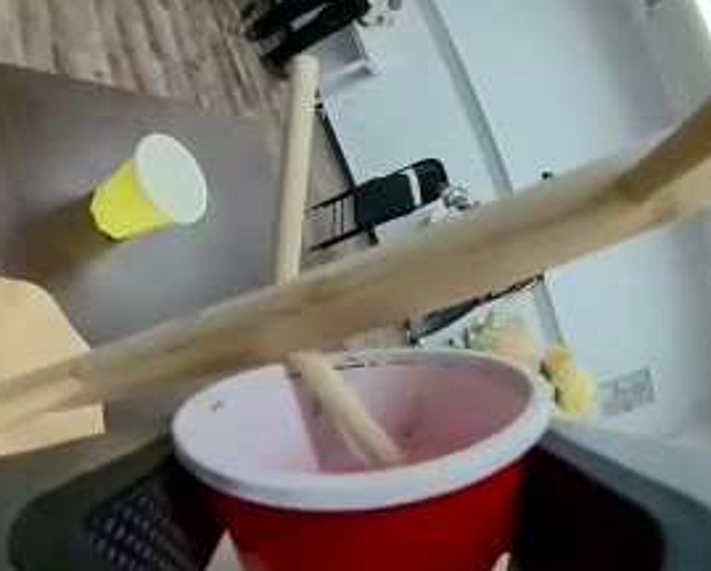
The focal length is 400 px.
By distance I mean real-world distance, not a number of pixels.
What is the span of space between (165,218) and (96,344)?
0.11 m

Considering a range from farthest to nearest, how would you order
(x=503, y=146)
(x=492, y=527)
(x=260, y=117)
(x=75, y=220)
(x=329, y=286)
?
(x=503, y=146)
(x=260, y=117)
(x=75, y=220)
(x=329, y=286)
(x=492, y=527)

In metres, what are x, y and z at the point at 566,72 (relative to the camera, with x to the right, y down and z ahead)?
(1.836, -1.774, 2.866)

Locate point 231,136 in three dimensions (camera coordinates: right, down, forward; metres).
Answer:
(-0.182, -0.211, 0.536)

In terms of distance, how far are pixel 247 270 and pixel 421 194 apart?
2.08m

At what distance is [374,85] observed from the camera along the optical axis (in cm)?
343.7

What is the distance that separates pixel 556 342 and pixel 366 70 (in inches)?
124.24

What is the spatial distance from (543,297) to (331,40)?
3.10m

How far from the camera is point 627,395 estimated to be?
3504 millimetres

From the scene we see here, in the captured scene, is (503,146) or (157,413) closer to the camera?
(157,413)

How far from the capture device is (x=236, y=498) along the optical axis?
0.258 ft

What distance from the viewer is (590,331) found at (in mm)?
3453

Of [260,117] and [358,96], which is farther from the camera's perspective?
[358,96]

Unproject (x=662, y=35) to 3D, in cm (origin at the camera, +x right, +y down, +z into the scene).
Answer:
(245.0, -187.5, 228.2)

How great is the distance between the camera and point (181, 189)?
0.29m

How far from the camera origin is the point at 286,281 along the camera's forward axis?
10.8 centimetres

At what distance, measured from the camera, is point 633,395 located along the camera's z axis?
11.453 ft

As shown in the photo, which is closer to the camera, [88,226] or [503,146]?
[88,226]

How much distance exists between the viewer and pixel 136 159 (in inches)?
9.88

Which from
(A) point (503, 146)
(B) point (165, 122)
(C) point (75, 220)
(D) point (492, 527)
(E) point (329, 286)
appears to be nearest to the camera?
(D) point (492, 527)

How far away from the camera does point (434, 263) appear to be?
8.9cm

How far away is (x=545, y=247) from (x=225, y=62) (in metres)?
2.61

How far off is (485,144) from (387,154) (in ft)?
3.00
